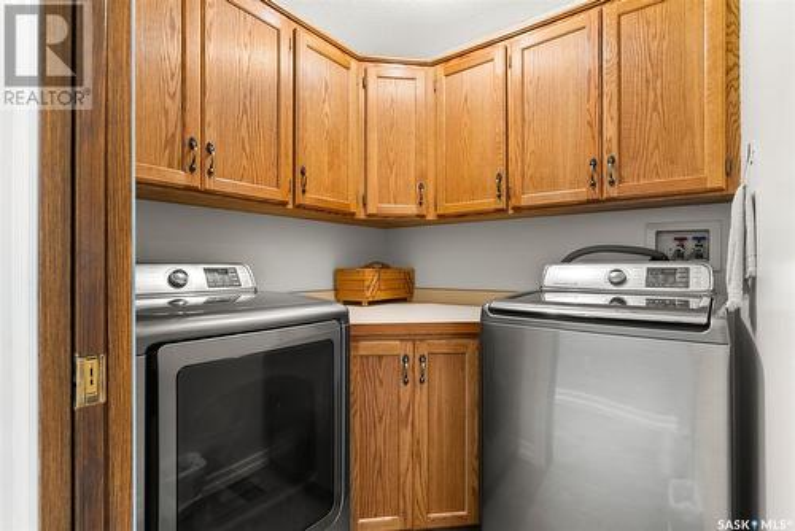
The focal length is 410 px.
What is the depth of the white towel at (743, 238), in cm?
109.3
